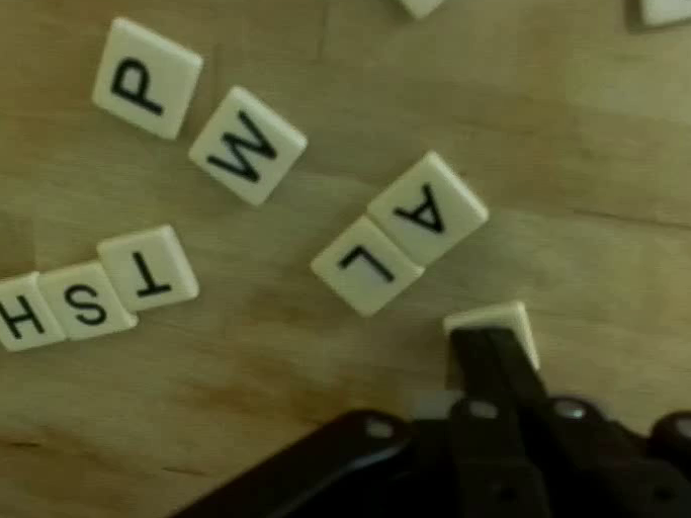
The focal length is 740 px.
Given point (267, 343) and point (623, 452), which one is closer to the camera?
point (623, 452)

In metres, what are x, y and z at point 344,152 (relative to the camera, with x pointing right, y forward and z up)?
(0.000, 0.159, 0.022)

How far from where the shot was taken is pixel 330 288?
0.17m

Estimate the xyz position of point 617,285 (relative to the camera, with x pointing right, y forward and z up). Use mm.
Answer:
(60, 164, -6)

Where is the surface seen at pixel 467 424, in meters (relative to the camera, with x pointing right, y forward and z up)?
(0.020, 0.121, -0.027)

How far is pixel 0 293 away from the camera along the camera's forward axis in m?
0.18

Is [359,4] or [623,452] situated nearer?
[623,452]

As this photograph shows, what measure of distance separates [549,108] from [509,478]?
0.08m

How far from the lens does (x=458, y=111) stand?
0.15m

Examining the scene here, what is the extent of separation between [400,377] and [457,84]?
0.07 m

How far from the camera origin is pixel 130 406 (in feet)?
0.65

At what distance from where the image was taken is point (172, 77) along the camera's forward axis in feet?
0.50

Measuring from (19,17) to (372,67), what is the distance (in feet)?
0.24

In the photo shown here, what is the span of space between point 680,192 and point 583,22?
4.1cm

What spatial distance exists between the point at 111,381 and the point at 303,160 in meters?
0.08

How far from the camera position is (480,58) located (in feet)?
0.48

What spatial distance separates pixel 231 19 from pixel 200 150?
0.03 m

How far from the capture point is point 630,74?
0.14 meters

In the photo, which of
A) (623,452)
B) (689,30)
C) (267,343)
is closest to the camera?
(623,452)

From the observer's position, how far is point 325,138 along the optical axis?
158 millimetres

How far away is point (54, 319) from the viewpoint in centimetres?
18.3

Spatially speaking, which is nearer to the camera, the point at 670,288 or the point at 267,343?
the point at 670,288

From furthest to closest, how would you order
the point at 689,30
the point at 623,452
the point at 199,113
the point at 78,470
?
the point at 78,470 > the point at 199,113 > the point at 689,30 > the point at 623,452
